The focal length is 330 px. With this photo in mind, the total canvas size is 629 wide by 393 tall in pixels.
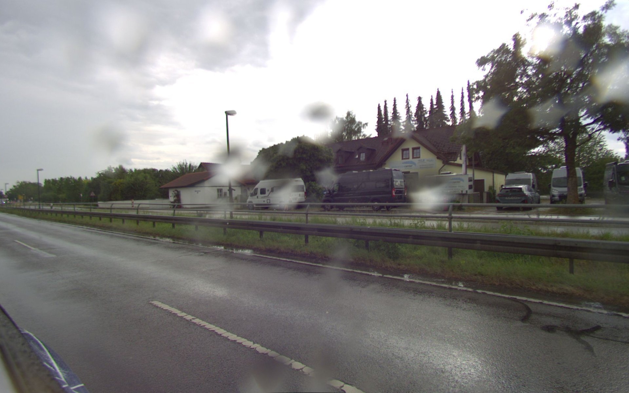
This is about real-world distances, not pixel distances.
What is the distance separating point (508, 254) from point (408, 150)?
28286 mm

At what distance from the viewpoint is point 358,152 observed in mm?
37982

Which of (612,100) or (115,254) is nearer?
(115,254)

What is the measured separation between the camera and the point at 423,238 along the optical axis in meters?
6.80

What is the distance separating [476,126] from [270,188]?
53.0 ft

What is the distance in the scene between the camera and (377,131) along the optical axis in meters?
53.8

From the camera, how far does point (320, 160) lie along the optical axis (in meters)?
31.7

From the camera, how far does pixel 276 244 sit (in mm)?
9636

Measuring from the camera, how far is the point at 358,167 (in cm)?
3720

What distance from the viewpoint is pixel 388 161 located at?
115 feet

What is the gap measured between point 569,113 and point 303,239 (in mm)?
18029

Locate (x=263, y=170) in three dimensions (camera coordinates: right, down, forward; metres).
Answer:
(-4.63, -2.38, 32.67)

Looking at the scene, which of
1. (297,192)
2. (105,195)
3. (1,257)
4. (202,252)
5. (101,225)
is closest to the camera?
(1,257)

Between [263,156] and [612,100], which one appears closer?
[612,100]

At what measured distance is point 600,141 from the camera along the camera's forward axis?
4633 centimetres

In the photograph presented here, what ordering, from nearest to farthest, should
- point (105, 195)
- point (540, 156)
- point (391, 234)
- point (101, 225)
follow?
point (391, 234)
point (101, 225)
point (540, 156)
point (105, 195)

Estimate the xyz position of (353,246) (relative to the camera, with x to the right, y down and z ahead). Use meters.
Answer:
(1.14, 1.28, 8.46)

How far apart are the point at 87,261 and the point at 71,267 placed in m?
0.74

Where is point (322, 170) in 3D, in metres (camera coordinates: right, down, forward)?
(1.31, -2.38, 32.63)

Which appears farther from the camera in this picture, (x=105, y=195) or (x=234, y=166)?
(x=234, y=166)

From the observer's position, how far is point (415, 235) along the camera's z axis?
6907 mm

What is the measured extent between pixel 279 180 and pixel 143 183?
29.1 m

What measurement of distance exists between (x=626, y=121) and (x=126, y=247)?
2061 cm
